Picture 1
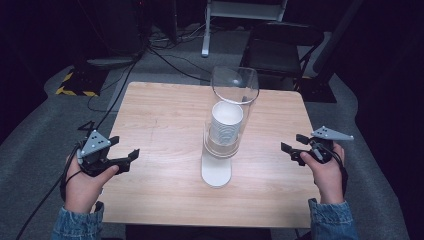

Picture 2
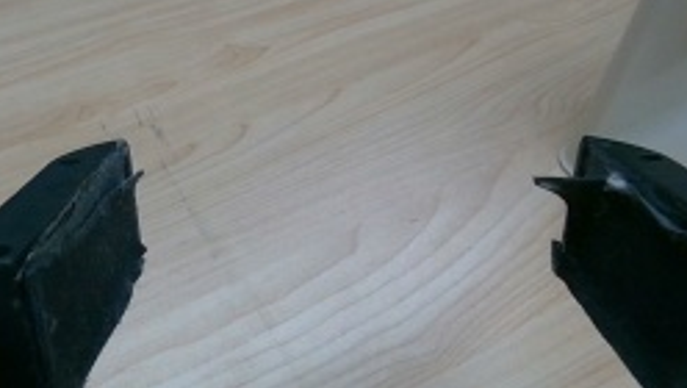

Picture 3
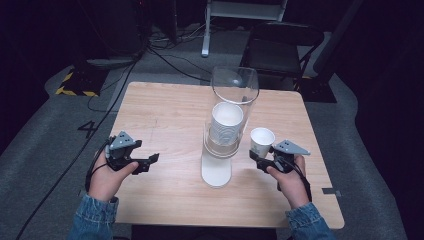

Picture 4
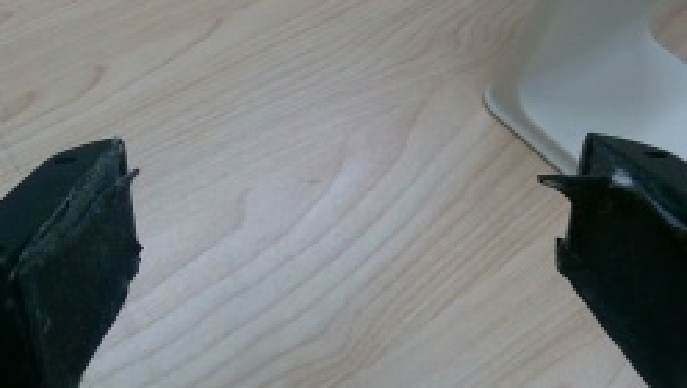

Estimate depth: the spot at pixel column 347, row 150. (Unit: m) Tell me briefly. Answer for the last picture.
Somewhere near 0.26m.

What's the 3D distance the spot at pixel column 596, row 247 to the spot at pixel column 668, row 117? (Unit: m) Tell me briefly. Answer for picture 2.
They're about 0.28m apart.

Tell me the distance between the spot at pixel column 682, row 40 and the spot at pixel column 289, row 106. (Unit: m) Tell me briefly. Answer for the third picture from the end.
0.21m

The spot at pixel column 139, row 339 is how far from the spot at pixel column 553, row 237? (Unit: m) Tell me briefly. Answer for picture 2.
That's roughly 0.21m.

